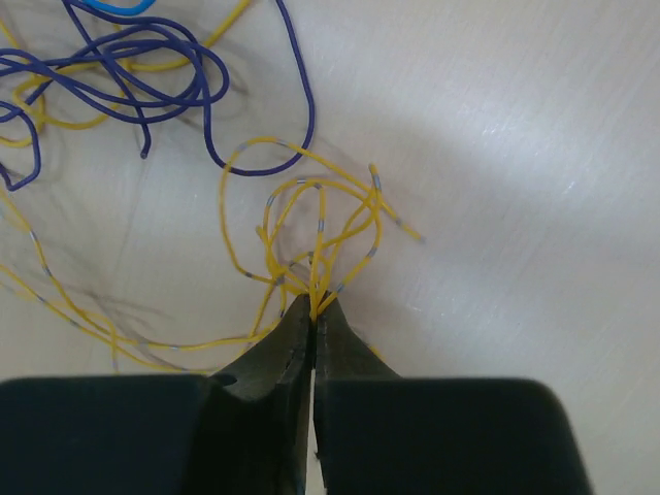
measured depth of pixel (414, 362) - 6.3 inches.
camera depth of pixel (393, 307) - 6.1 inches.
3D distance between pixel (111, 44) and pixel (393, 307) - 5.2 inches.
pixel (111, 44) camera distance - 5.3 inches.
